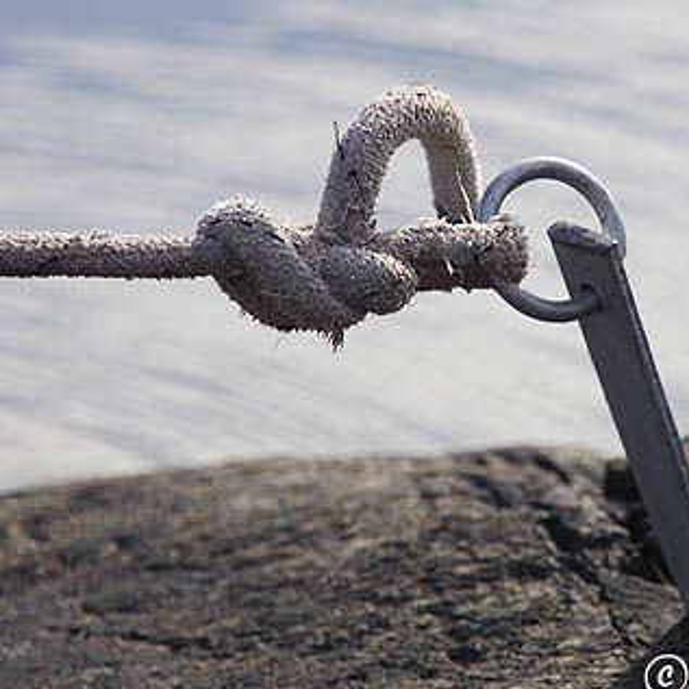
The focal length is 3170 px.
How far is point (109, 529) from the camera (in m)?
1.668
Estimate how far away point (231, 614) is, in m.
1.513
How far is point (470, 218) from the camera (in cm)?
134.5
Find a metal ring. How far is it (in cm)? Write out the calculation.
Location: (600, 214)
Edges: (548, 157), (561, 320)
Size in pixels = √((561 - 548)² + (320 - 157)²) = 164 px
Actual size ≈ 6.9 cm
Depth = focal length × actual size / size in pixels = 3170 × 6.9 / 164 = 133.4 cm
